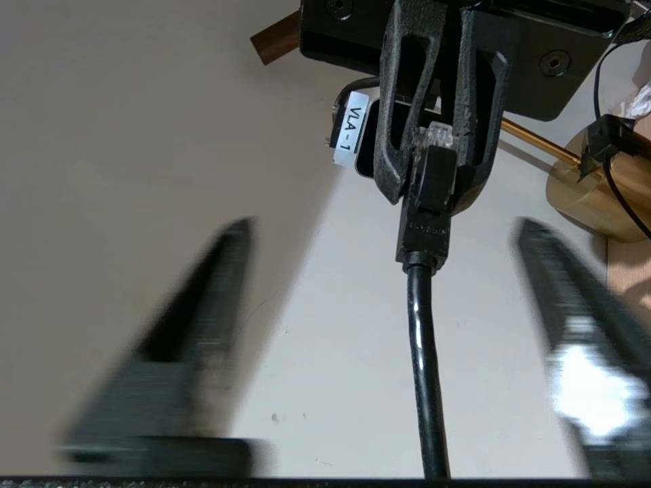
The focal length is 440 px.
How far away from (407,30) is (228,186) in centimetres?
28.8

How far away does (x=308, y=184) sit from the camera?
1.383ft

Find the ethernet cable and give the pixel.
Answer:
(423, 352)

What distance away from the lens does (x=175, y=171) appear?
0.382 meters

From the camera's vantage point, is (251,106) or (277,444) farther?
(251,106)

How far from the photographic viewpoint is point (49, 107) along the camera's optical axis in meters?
0.367

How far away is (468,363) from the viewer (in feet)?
1.381

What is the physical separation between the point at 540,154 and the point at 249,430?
47.9 cm

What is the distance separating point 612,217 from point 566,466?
0.919ft

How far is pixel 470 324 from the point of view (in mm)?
438

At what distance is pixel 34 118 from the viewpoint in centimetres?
36.0

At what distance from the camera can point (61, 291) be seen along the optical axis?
0.323 m

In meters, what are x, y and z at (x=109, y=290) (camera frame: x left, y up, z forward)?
(0.160, -0.035, 0.334)

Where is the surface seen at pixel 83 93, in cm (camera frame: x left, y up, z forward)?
(20.4, 12.6, 38.0)

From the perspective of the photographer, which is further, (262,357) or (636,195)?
(636,195)

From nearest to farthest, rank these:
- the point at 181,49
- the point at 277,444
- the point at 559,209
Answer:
the point at 277,444 → the point at 181,49 → the point at 559,209

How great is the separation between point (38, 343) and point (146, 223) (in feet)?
0.369

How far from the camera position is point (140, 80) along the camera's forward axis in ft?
1.316
